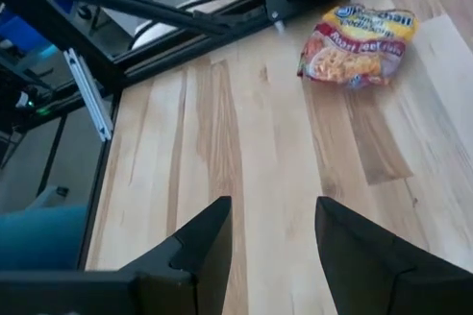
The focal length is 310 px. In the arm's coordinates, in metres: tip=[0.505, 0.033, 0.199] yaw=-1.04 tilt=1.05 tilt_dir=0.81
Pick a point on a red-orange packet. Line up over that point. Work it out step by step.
Red-orange packet: pixel (358, 44)
Spot straight below the gripper: (363, 306)
Error right in the picture ≈ 0.054 m
Error up in the picture ≈ 0.246 m
Picture right, in the arm's axes = (cos(yaw), sin(yaw)) = (cos(-1.04), sin(-1.04)) = (0.506, -0.862)
Picture up, in the arm's axes = (-sin(yaw), cos(yaw)) = (0.862, 0.506)
Move = error right × picture right + error up × picture up = 0.054 × (0.506, -0.862) + 0.246 × (0.862, 0.506) = (0.239, 0.078) m
New position = tip + move = (0.505, 0.033) + (0.239, 0.078) = (0.744, 0.111) m
Length of the move = √(0.239² + 0.078²) = 0.251 m
Lined up before moving (within 0.02 m)? 0.251 ≥ 0.02, so no
